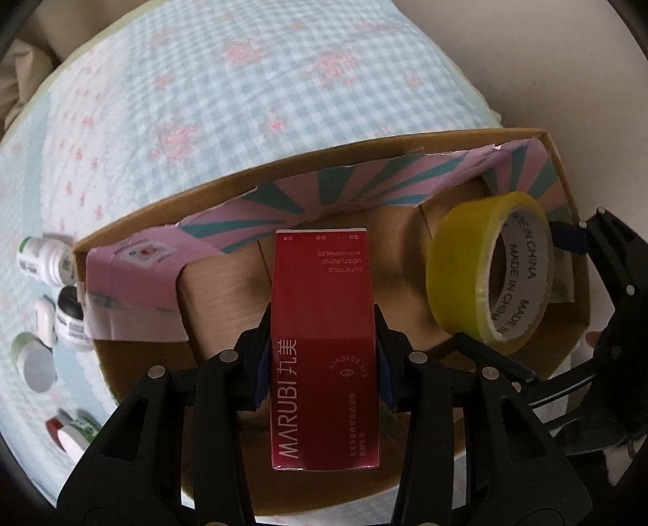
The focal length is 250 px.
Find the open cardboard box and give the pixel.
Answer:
[565, 194]

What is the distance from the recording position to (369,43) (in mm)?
185

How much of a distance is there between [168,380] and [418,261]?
166 millimetres

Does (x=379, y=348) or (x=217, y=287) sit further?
(x=217, y=287)

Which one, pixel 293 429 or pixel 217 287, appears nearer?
pixel 293 429

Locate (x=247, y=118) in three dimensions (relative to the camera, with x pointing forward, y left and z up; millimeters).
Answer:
(172, 60, 106)

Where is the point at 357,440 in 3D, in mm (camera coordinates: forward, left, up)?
(75, -13, -72)

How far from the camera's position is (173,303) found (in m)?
0.16

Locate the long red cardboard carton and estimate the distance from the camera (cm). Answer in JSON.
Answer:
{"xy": [324, 344], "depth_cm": 9.1}

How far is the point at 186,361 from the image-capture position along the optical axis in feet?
0.50

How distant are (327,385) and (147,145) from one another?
0.23m

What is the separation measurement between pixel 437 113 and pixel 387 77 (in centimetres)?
5.7

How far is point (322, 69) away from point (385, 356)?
22.2cm

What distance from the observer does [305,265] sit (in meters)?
0.10

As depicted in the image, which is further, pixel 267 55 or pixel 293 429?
pixel 267 55

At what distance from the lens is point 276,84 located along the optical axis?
0.17 m

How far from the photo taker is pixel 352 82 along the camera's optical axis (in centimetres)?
18.0

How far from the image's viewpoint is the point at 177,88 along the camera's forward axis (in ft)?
0.56

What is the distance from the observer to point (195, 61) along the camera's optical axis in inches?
6.75
